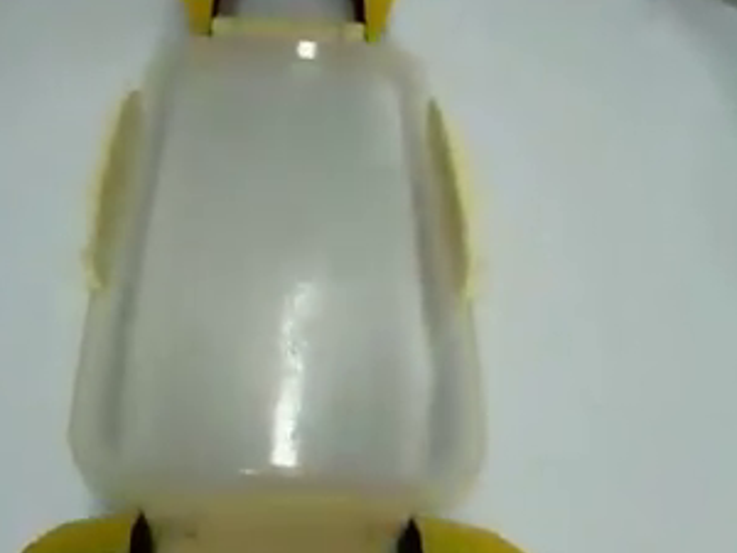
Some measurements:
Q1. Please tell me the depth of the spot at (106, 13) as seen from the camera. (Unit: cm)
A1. 20.3

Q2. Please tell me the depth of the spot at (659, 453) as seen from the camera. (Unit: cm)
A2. 15.1

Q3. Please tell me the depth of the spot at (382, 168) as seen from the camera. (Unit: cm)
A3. 17.5

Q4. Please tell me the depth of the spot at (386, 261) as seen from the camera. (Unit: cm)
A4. 16.1

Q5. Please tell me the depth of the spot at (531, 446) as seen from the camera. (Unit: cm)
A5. 14.5

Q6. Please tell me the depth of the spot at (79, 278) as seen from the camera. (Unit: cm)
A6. 14.3

